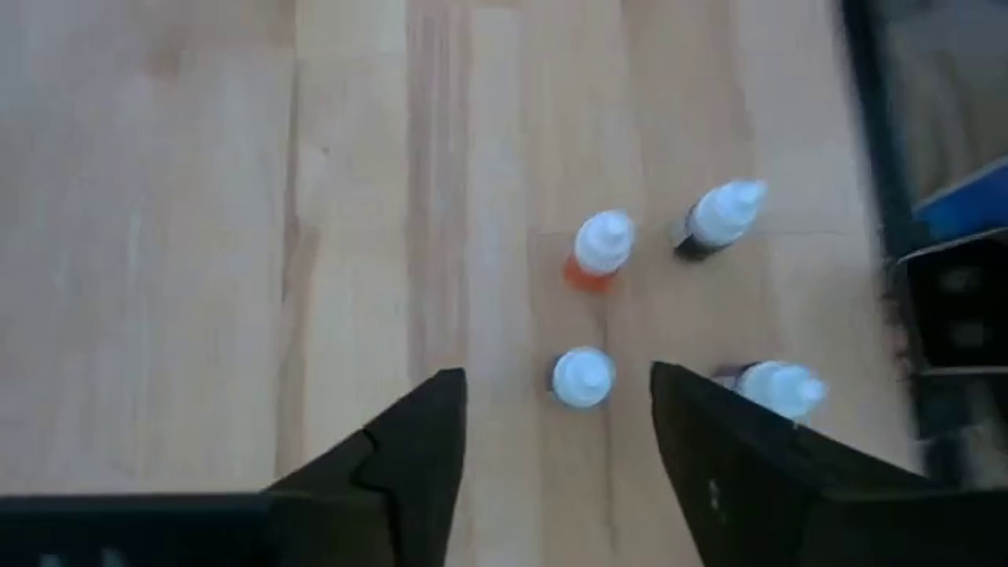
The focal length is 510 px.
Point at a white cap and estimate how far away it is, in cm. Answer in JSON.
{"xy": [586, 369], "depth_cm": 15.3}
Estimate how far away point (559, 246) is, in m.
0.20
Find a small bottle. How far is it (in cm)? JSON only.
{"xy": [604, 243], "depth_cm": 15.7}
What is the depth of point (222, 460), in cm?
18.2
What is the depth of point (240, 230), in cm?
19.9
